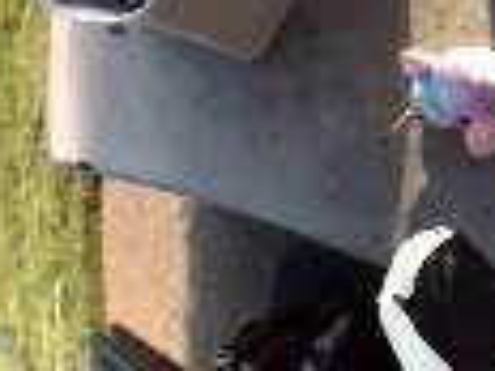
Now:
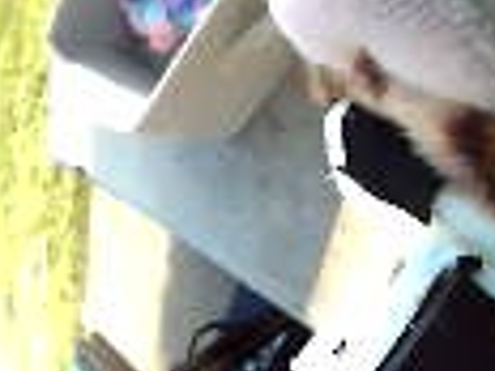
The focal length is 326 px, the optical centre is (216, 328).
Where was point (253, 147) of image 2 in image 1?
[287, 60]
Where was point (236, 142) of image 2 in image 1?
[267, 61]
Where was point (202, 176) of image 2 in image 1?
[229, 115]
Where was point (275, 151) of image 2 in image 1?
[313, 57]
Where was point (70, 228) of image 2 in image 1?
[83, 270]
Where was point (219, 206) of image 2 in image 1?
[255, 142]
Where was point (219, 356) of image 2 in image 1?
[284, 329]
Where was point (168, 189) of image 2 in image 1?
[188, 145]
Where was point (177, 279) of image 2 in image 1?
[201, 302]
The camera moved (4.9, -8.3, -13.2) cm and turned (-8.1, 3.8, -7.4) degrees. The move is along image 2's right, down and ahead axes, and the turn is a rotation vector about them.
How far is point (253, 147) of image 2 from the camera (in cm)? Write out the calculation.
In image 1: (287, 60)
Lens distortion: too large to triangulate
Depth ≈ 37.6 cm
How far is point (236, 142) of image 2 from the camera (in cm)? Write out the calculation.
In image 1: (267, 61)
Lens distortion: too large to triangulate
Depth ≈ 38.8 cm
